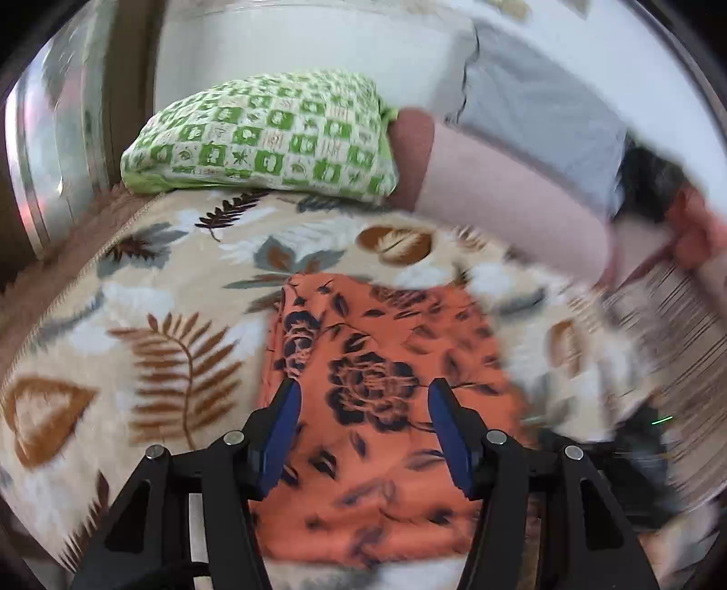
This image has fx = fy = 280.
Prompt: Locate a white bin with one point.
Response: I don't see a white bin.

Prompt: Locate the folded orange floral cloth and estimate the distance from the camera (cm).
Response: 386,363, 23.5 centimeters

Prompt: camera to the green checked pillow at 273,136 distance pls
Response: 36.7 centimeters

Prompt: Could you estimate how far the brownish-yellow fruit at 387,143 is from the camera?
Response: I can't spot any brownish-yellow fruit.

